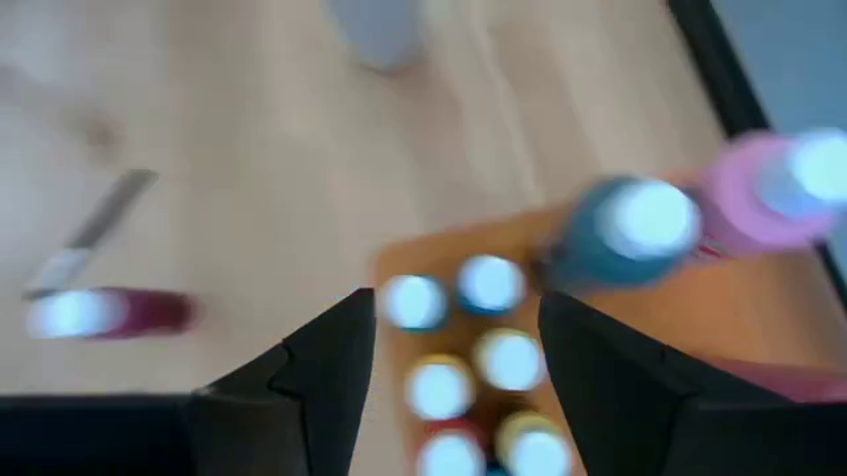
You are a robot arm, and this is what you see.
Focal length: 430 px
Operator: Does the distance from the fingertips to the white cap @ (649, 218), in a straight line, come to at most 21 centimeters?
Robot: Yep
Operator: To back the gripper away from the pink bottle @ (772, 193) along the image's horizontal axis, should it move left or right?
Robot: left
